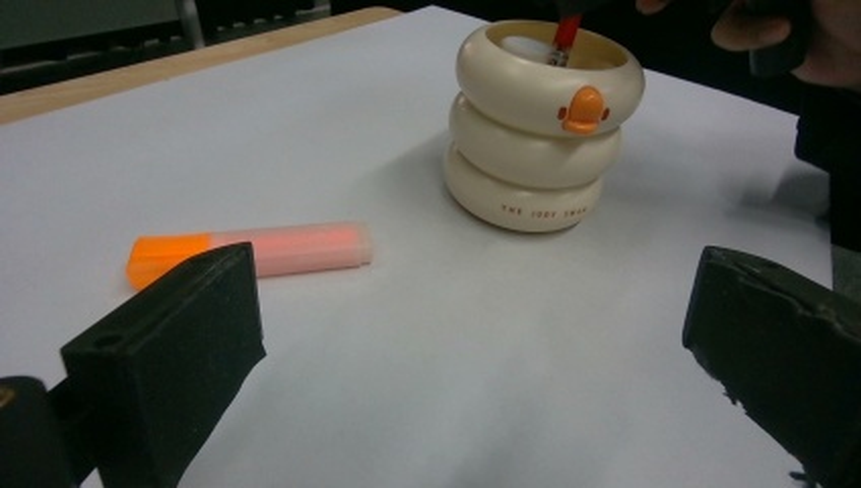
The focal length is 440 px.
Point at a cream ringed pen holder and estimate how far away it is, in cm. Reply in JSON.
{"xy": [539, 114], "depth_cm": 21.5}
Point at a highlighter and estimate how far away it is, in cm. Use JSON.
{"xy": [317, 247], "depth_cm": 22.7}
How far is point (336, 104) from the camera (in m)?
0.375
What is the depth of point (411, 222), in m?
0.269
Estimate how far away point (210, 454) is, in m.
0.159
